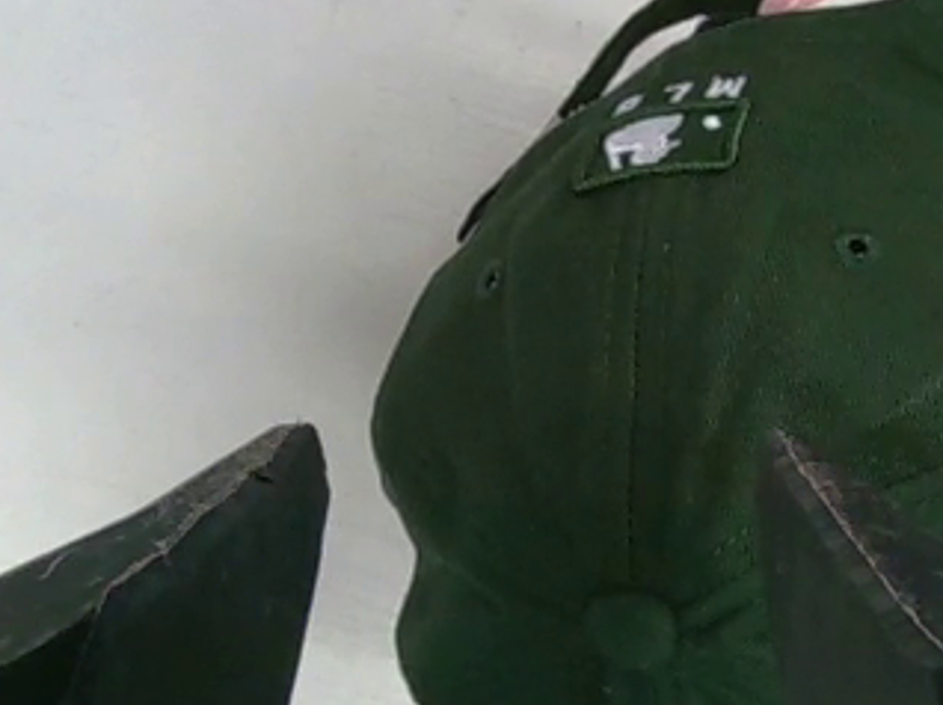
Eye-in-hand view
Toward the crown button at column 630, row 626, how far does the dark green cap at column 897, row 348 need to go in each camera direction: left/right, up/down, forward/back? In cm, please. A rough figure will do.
4 cm to the left, 4 cm down and 1 cm back.
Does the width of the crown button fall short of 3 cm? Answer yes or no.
Yes.
